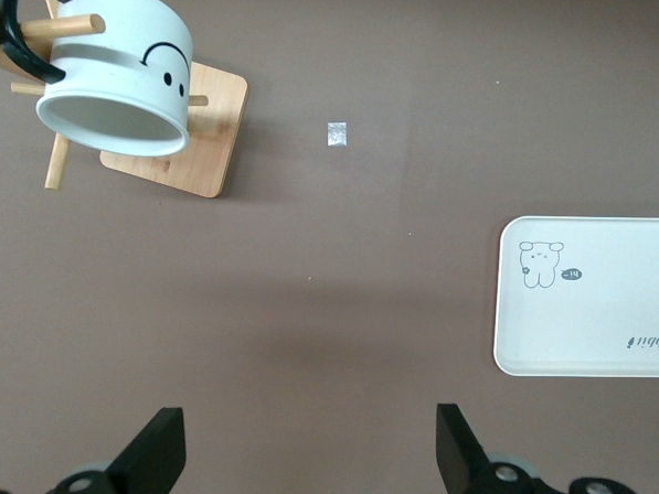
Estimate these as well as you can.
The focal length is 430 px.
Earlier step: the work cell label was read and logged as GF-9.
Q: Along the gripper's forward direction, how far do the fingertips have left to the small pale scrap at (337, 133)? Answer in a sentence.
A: Depth-wise, along the approach, the small pale scrap at (337, 133) lies in front of the fingers by 408 millimetres.
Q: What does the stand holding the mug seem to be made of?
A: It seems to be made of light-coloured wood.
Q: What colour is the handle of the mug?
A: Black
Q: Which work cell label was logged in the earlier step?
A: The work cell label was logged as GF-9.
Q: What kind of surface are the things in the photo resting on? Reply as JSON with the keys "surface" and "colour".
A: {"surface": "plain flat tabletop", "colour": "greyish brown"}
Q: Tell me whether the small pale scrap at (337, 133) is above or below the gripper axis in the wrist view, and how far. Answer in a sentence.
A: According to the wrist camera, the small pale scrap at (337, 133) sits relative to the claw's center line at 183 millimetres up.
